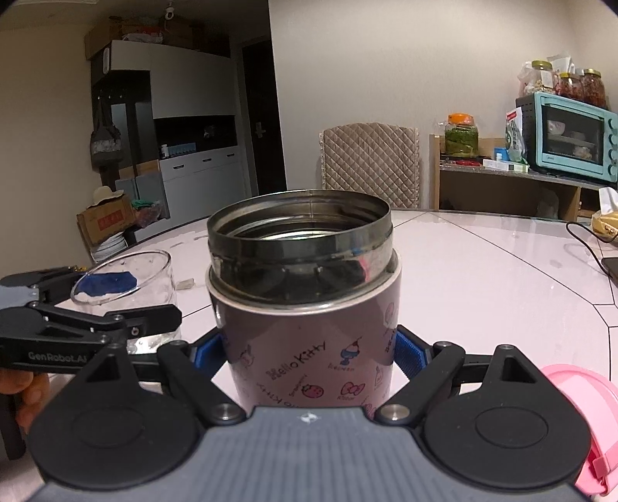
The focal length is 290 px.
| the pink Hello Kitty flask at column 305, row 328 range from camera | 0.077m |
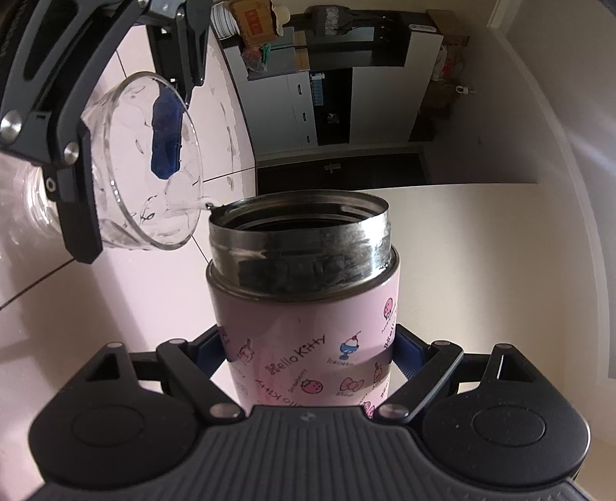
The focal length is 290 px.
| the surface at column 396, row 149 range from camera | 2.957m |
